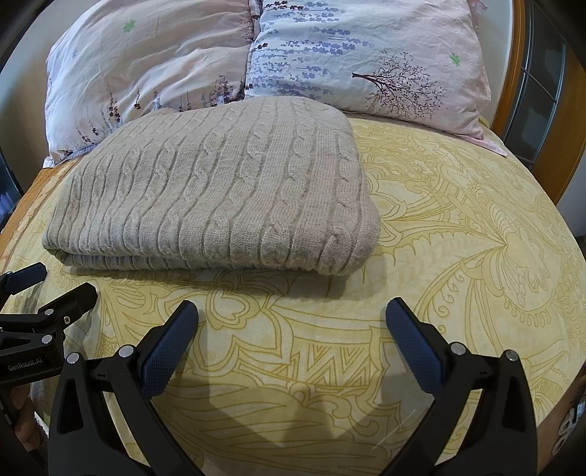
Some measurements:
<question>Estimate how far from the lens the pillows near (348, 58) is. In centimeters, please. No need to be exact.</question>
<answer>about 22 centimeters</answer>
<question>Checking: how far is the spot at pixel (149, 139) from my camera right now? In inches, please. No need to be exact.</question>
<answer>about 5 inches</answer>
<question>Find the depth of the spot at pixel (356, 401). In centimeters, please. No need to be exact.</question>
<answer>about 8 centimeters</answer>
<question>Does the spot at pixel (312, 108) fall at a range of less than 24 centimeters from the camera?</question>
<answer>yes</answer>
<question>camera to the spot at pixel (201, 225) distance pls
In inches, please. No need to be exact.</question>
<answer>about 4 inches</answer>
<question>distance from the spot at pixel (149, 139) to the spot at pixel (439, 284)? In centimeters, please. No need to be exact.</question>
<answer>about 23 centimeters</answer>
